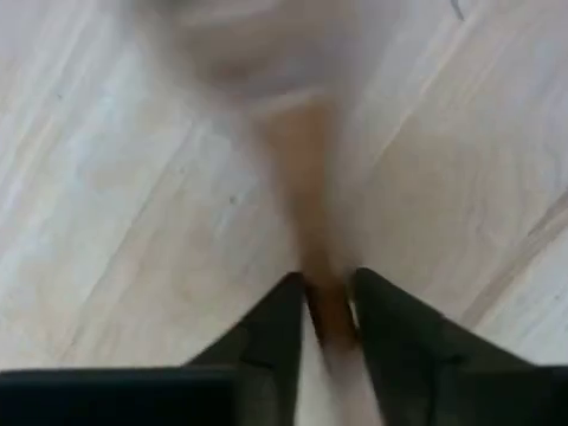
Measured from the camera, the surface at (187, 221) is 0.108 meters away.
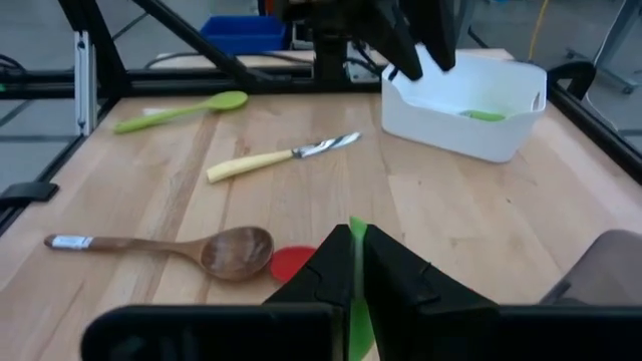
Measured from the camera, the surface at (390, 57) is 0.237 meters away.
